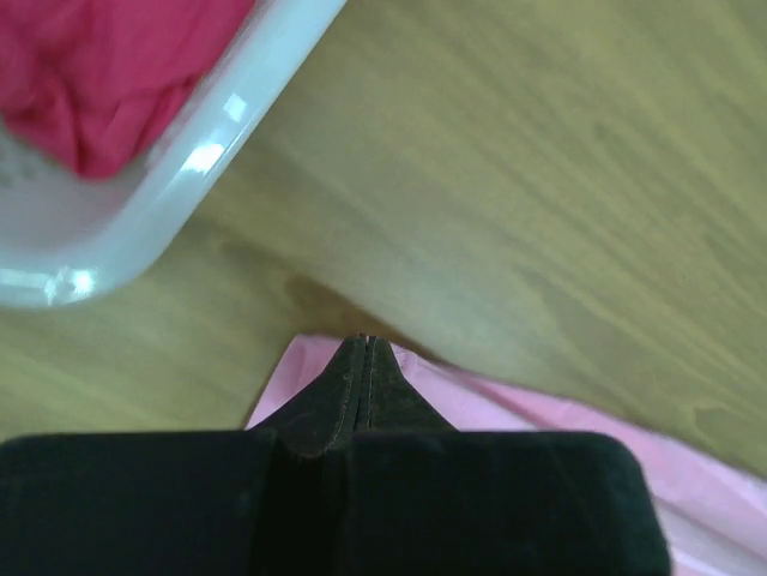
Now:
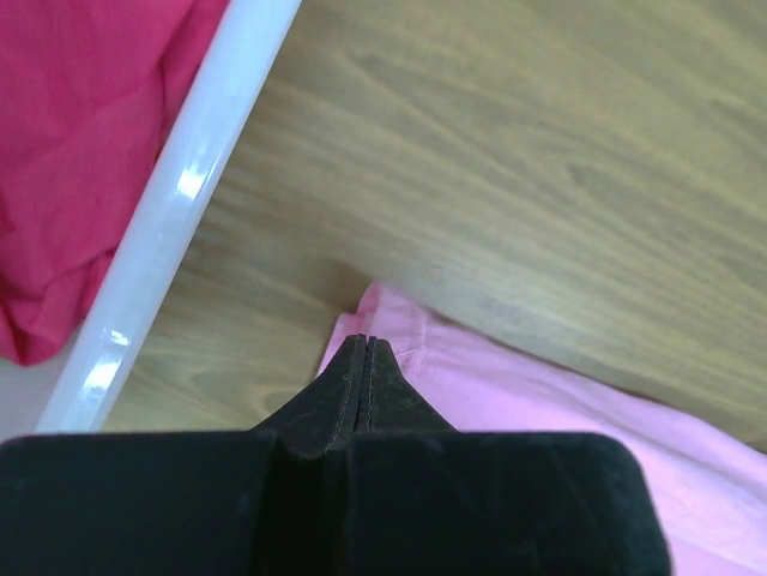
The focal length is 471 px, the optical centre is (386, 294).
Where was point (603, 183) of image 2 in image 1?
[620, 144]
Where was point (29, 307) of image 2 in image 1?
[96, 122]
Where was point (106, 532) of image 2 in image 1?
on the gripper
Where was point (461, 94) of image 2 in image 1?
[515, 32]
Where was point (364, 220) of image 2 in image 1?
[410, 128]
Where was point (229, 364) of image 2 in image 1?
[260, 240]
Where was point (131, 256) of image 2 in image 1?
[265, 38]
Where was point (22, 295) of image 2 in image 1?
[91, 109]
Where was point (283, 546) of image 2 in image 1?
on the gripper
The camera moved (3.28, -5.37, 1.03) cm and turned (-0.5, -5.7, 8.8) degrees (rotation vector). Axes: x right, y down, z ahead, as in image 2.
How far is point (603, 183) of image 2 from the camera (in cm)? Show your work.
Same point in image 1: (620, 144)
Lens distortion: small
With the camera's turn undone = (620, 144) rotated by (0.5, 5.7, -8.8) degrees = (654, 91)
Parallax in y = 91 - 183 = -92 px
Pixels from centre = 91 - 294 = -203 px
Depth = (focal length × move down - pixels from centre × move ahead) / parallax = (471 × (-5.37) - (-203) × 1.03) / (-92) = (-2529.27 - (-209.09)) / (-92) = -2320.18 / (-92) = 25.2 cm
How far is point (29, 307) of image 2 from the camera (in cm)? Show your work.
Same point in image 1: (96, 122)
Lens distortion: small
With the camera's turn undone = (96, 122) rotated by (0.5, 5.7, -8.8) degrees = (135, 168)
Parallax in y = 168 - 307 = -139 px
Pixels from centre = 168 - 294 = -126 px
Depth = (focal length × move down - pixels from centre × move ahead) / parallax = (471 × (-5.37) - (-126) × 1.03) / (-139) = (-2529.27 - (-129.78)) / (-139) = -2399.49 / (-139) = 17.3 cm
